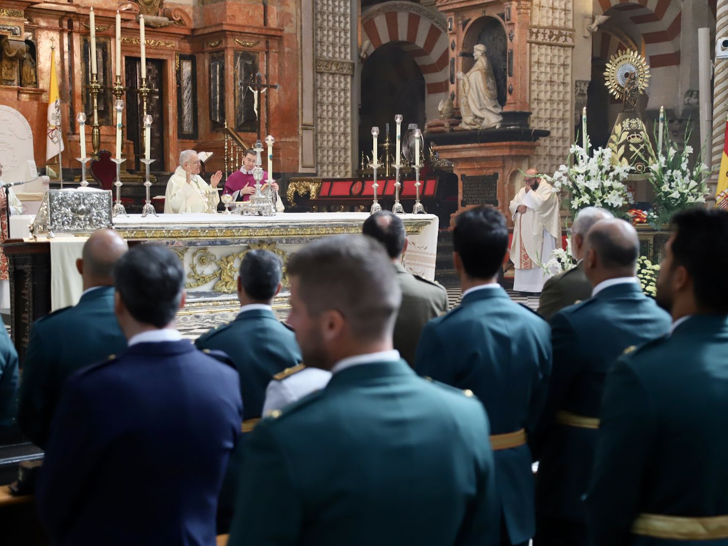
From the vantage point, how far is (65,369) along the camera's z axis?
297 cm

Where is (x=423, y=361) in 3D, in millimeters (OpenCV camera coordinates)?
(174, 256, 2851)

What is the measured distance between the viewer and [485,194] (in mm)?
15695

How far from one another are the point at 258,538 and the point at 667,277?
1.15 metres

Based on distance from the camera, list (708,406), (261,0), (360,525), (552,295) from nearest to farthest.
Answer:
(360,525) < (708,406) < (552,295) < (261,0)

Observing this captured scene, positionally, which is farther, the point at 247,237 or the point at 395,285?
the point at 247,237

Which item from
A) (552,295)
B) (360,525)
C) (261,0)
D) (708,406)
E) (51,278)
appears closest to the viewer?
(360,525)

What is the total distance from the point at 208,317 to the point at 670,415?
723 cm

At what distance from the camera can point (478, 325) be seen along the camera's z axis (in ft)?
9.24

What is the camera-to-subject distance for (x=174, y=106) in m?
16.0

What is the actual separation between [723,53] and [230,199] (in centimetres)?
487

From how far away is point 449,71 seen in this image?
1735 cm

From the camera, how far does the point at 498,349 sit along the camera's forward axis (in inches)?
112

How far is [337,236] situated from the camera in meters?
1.79

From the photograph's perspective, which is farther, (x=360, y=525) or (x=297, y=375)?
(x=297, y=375)

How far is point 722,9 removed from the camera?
8.40 metres

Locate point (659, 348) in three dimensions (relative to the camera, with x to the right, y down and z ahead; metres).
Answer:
(0.64, 0.16, 2.12)

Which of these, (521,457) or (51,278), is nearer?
(521,457)

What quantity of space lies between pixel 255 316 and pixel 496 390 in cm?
89

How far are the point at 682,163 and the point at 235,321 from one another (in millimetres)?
4559

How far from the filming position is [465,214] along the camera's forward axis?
10.1 feet

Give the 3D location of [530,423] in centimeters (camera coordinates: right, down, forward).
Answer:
(50, 46, 297)

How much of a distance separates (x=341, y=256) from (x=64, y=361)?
1.58 m
